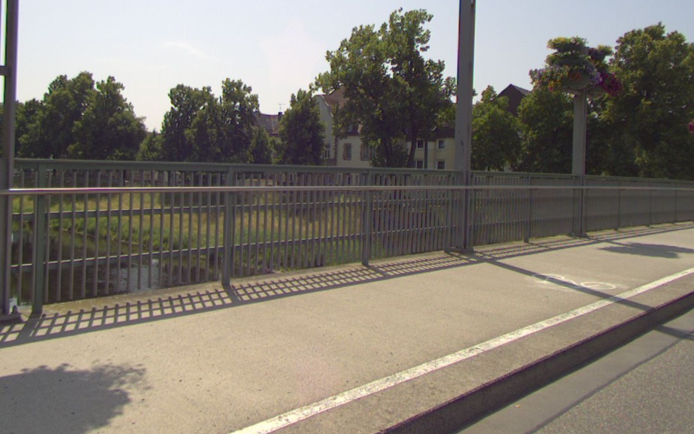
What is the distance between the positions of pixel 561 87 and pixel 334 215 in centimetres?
771

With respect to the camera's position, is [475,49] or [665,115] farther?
[665,115]

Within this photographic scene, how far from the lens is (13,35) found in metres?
4.62

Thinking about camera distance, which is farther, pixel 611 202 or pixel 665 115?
pixel 665 115

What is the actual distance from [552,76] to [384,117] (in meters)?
50.5

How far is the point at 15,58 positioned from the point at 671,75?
5995 centimetres

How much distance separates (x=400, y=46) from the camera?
210ft

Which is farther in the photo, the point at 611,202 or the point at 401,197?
the point at 611,202

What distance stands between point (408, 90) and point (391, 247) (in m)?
52.8

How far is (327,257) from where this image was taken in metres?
7.88

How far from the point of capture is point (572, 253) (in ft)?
35.4

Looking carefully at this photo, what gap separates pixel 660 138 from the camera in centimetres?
5710

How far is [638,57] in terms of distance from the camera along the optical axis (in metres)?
58.9

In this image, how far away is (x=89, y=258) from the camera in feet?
17.7

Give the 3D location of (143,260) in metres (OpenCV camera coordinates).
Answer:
(-1.94, 0.41, 5.73)

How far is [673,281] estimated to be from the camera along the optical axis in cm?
858

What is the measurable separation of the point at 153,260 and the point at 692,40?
61.2 meters

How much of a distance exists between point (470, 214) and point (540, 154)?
2312 inches

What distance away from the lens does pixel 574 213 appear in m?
14.0

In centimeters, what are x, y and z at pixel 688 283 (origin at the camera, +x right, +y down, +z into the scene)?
(422, 77, 854)

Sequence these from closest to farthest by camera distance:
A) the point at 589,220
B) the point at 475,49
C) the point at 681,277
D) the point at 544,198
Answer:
the point at 681,277
the point at 475,49
the point at 544,198
the point at 589,220

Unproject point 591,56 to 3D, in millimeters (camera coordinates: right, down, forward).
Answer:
(5117, -3319, 13789)

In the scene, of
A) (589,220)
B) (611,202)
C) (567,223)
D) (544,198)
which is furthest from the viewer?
(611,202)
